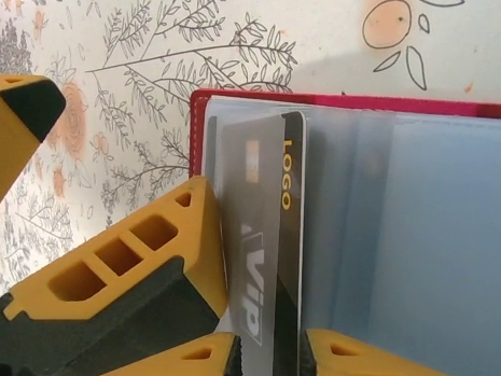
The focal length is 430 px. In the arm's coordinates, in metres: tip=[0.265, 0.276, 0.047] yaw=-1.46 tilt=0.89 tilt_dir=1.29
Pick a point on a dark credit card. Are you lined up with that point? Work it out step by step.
Dark credit card: pixel (267, 220)
Spot straight below the gripper: (354, 313)
Offset right in the picture: about -0.015 m
Offset up in the picture: about 0.025 m
Picture right, in the arm's axes = (cos(yaw), sin(yaw)) = (cos(-1.46), sin(-1.46)) = (0.111, -0.994)
Picture up, in the arm's axes = (-sin(yaw), cos(yaw)) = (0.994, 0.111)
Move = offset right * picture right + offset up * picture up = -0.015 * (0.111, -0.994) + 0.025 * (0.994, 0.111) = (0.023, 0.018) m
Target = tip + move = (0.265, 0.276) + (0.023, 0.018) = (0.288, 0.294) m
Length of the move = sqrt(0.023^2 + 0.018^2) = 0.029 m
Lined up (within 0.02 m)? 0.029 >= 0.02, so no
